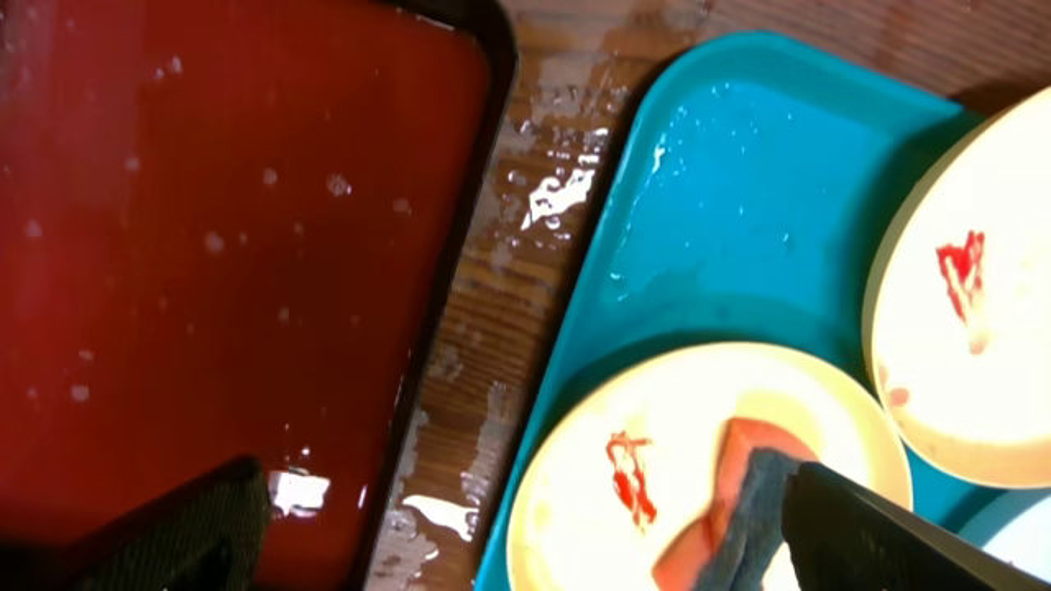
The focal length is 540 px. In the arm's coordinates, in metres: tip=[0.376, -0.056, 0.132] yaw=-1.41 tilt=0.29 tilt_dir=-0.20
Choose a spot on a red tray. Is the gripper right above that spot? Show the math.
Red tray: pixel (196, 214)
Spot straight below the gripper: (491, 315)
Offset right in the picture ≈ -0.117 m
Offset up in the picture ≈ 0.043 m
Picture right, in the arm's axes = (cos(yaw), sin(yaw)) = (cos(-1.41), sin(-1.41)) = (0.160, -0.987)
Picture up, in the arm's axes = (-sin(yaw), cos(yaw)) = (0.987, 0.160)
Move = offset right * picture right + offset up * picture up = -0.117 * (0.160, -0.987) + 0.043 * (0.987, 0.160) = (0.024, 0.122) m
Target = tip + move = (0.376, -0.056) + (0.024, 0.122) = (0.400, 0.066) m
Length of the move = sqrt(0.024^2 + 0.122^2) = 0.124 m
Lined up (within 0.02 m)? 0.124 >= 0.02, so no
